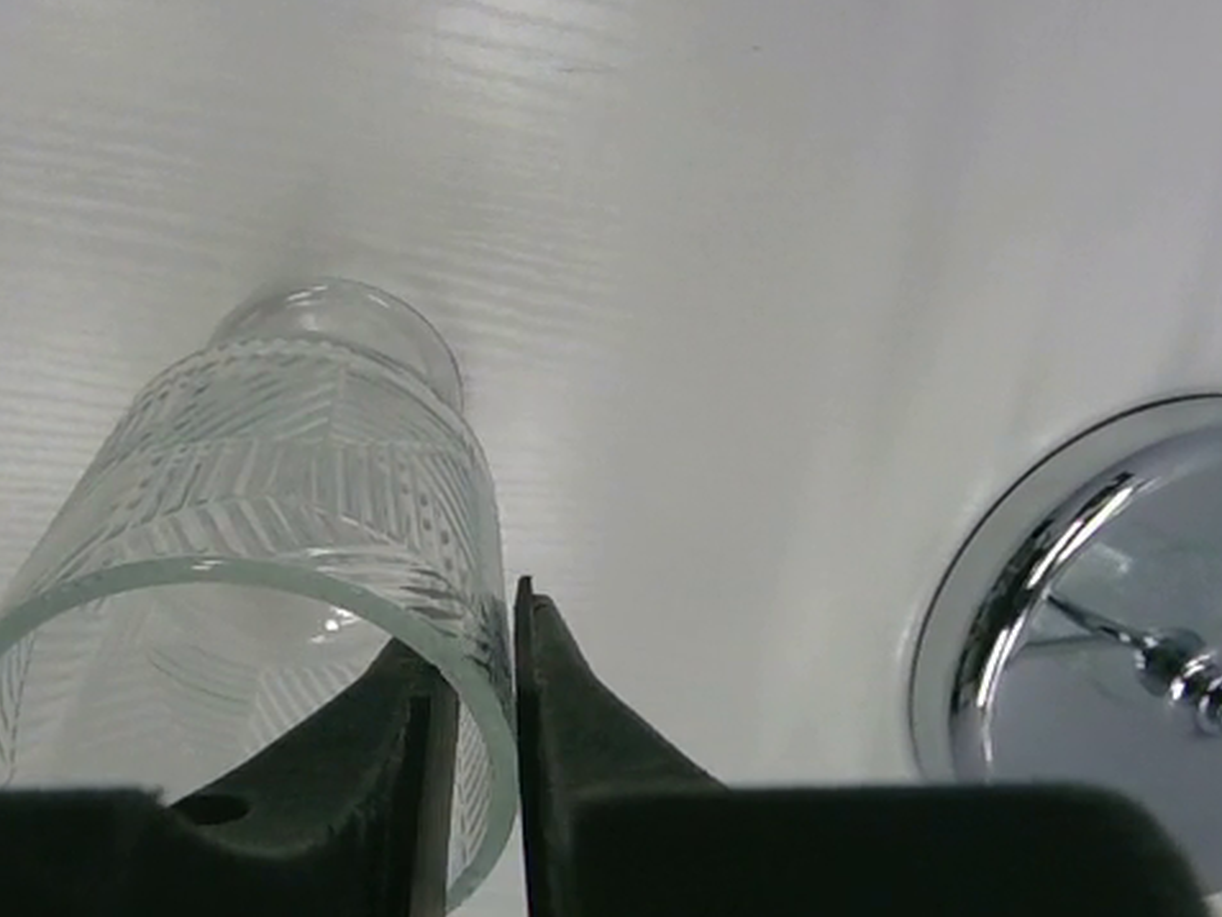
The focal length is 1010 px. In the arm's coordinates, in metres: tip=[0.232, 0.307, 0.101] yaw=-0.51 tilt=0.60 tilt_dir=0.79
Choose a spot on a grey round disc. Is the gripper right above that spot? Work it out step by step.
Grey round disc: pixel (1184, 516)
Spot straight below the gripper: (488, 614)
Offset right in the picture ≈ 0.182 m
Offset up in the picture ≈ -0.020 m, after correcting for the viewing angle (in raw pixels, the point is above the landing spot)
Picture right, in the arm's axes = (cos(yaw), sin(yaw)) = (cos(-0.51), sin(-0.51)) = (0.873, -0.488)
Picture up, in the arm's axes = (-sin(yaw), cos(yaw)) = (0.488, 0.873)
Move = offset right × picture right + offset up × picture up = 0.182 × (0.873, -0.488) + (-0.020) × (0.488, 0.873) = (0.149, -0.106) m
New position = tip + move = (0.232, 0.307) + (0.149, -0.106) = (0.381, 0.201) m
Distance to move = √(0.149² + (-0.106)²) = 0.183 m
Lined up (within 0.02 m)? 0.183 ≥ 0.02, so no
